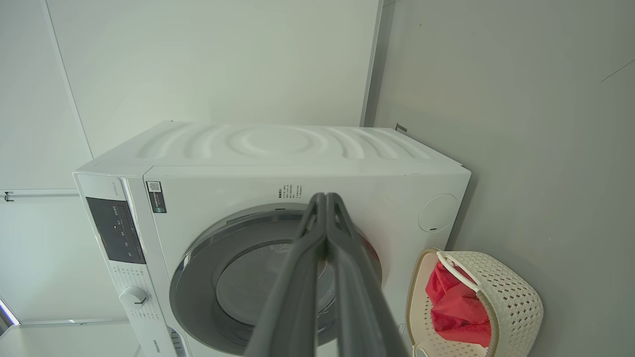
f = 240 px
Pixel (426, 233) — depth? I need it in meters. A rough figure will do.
0.57 m
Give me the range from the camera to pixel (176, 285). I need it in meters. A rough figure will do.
0.47 m
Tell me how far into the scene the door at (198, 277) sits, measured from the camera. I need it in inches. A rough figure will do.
19 in
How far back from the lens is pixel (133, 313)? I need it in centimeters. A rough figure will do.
59 cm
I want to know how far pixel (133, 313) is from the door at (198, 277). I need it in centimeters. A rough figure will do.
27 cm
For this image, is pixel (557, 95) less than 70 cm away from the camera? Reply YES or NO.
YES
